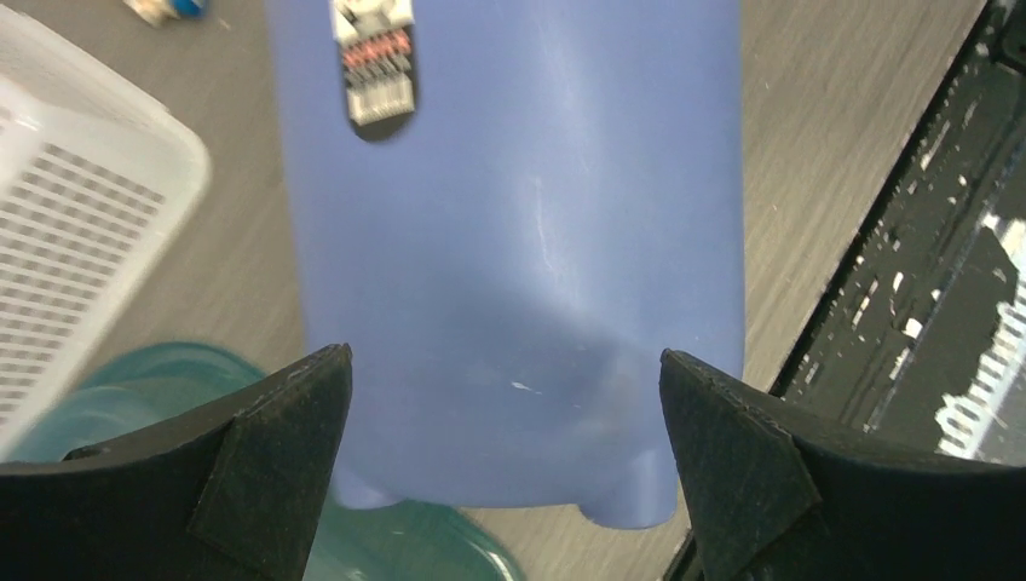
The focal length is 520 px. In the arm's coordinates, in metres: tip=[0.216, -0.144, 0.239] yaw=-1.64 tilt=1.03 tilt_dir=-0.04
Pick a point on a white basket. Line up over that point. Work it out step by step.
White basket: at (104, 164)
Spot straight below the gripper: (509, 358)
Gap right in the image ≈ -0.269 m
Gap up in the image ≈ 0.129 m
Image right, in the arm's axes = (cos(yaw), sin(yaw)) = (cos(-1.64), sin(-1.64)) = (-0.069, -0.998)
Image up, in the arm's axes = (-sin(yaw), cos(yaw)) = (0.998, -0.069)
Move = gap right × image right + gap up × image up = -0.269 × (-0.069, -0.998) + 0.129 × (0.998, -0.069) = (0.147, 0.260) m
Goal = tip + move = (0.216, -0.144) + (0.147, 0.260) = (0.363, 0.116) m
Distance to move = √(0.147² + 0.260²) = 0.299 m
Lined up before the move (within 0.02 m)? 0.299 ≥ 0.02, so no
